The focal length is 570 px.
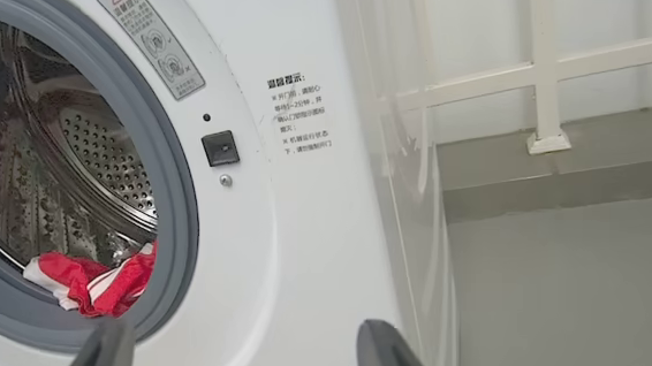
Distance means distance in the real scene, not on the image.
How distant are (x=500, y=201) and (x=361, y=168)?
76.0cm

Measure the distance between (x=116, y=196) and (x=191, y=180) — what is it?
0.428 meters

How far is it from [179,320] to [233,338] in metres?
0.047

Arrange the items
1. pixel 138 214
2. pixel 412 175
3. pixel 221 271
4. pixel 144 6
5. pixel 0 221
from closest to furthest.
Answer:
pixel 144 6 → pixel 221 271 → pixel 412 175 → pixel 0 221 → pixel 138 214

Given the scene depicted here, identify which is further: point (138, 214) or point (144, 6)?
point (138, 214)

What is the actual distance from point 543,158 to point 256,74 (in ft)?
2.783

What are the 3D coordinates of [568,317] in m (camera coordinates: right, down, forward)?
(0.317, 0.180, 0.790)

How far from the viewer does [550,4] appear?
96.1 centimetres

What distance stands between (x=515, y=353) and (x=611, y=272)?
21.4cm

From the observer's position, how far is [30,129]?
0.706 metres

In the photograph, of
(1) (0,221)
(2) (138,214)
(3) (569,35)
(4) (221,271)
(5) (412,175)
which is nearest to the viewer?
(4) (221,271)

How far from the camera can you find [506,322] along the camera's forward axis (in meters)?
0.801

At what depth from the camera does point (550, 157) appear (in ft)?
3.449

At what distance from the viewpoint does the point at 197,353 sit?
431 millimetres

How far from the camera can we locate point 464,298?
87.0cm

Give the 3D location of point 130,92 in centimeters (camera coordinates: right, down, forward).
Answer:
(-12.1, -5.7, 34.4)

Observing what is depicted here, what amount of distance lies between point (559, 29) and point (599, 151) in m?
0.214

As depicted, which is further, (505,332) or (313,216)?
(505,332)

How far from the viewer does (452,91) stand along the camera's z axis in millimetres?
1055

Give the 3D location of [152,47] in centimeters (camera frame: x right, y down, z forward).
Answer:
(-10.3, -8.1, 33.2)

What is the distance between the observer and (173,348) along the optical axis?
0.437 meters

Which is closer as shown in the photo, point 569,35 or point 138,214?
point 138,214

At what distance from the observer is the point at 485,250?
973 millimetres
